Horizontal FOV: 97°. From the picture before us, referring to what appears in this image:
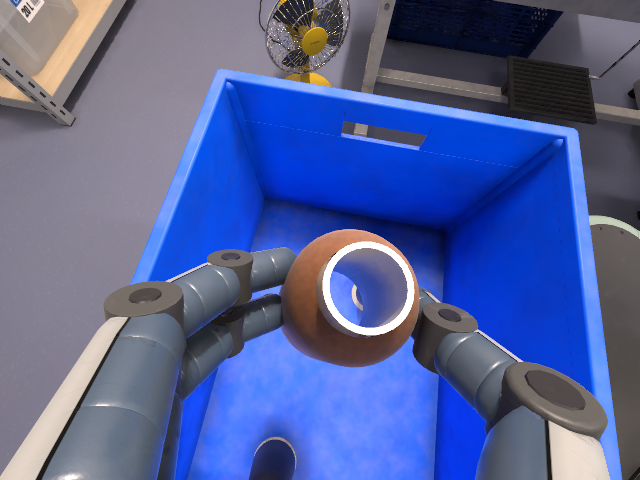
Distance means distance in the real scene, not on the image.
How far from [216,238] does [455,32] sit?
4.656 feet

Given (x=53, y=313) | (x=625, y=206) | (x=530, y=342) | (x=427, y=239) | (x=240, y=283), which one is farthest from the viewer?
(x=625, y=206)

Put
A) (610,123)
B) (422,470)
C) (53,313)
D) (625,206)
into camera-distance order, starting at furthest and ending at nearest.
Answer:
(610,123)
(625,206)
(53,313)
(422,470)

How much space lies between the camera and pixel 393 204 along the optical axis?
50.6 centimetres

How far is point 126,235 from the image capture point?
0.90 metres

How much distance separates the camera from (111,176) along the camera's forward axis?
95.9 centimetres

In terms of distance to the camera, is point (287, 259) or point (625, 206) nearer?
point (287, 259)

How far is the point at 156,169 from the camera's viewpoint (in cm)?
97.2

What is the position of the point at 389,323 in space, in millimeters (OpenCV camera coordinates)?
(19, 22, 76)

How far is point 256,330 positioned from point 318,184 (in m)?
0.40

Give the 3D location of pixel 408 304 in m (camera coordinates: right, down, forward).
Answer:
(0.024, 0.018, 0.078)

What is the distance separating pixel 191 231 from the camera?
0.30 meters

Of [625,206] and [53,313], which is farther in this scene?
[625,206]

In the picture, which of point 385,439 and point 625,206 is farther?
point 625,206

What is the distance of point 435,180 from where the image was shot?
414 millimetres

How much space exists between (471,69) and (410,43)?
0.27 metres

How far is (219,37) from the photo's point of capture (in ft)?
3.86

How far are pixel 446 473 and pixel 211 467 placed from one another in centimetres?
34.6

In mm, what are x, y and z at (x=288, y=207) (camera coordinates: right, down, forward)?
(-64, -66, 573)

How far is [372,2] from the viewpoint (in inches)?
50.01

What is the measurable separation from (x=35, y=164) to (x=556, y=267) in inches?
55.52

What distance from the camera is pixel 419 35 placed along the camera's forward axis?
3.836 ft

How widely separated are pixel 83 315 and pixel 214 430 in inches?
25.04
